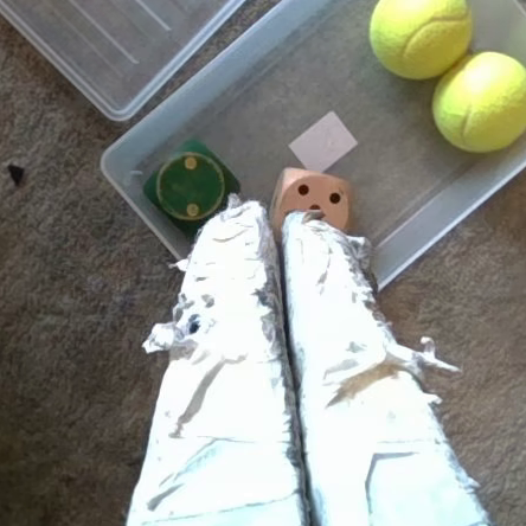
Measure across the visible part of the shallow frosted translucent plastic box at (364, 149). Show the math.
Actual span ≈ 20.4 cm
Opposite edges: (257, 24), (440, 237)
Span in pixels = √((440 - 257)² + (237 - 24)²) = 281 px
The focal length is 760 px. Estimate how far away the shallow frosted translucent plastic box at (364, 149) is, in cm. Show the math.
Distance = focal length · actual span / span in pixels = 760 · 20.4 / 281 = 55.2 cm
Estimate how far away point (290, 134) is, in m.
0.562
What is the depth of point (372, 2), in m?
0.548
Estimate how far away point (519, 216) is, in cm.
56.7
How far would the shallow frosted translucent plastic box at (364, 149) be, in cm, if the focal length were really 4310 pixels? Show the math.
Distance = focal length · actual span / span in pixels = 4310 · 20.4 / 281 = 312.9 cm
